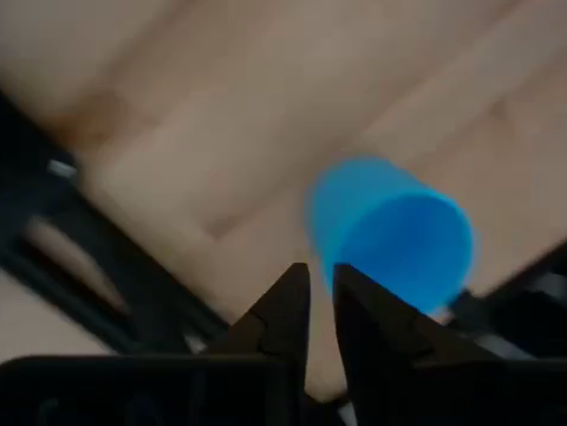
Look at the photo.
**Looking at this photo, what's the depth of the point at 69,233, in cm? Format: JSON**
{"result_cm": 26.4}

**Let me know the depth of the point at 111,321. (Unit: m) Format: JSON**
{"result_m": 0.297}

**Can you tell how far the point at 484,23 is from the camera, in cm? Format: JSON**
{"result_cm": 25.9}

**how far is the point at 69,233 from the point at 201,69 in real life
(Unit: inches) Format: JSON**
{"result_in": 5.7}

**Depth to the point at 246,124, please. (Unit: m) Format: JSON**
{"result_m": 0.268}

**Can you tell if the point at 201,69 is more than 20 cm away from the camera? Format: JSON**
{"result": true}

